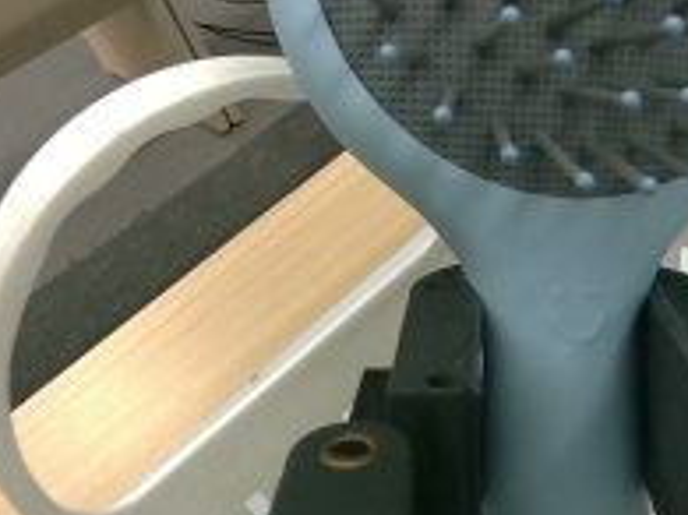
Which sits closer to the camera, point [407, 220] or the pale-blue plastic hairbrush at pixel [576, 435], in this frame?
pale-blue plastic hairbrush at pixel [576, 435]

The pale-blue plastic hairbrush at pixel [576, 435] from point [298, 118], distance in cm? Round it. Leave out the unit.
163

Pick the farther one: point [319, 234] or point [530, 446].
point [319, 234]

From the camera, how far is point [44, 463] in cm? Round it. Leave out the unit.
32

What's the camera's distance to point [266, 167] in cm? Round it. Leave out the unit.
159

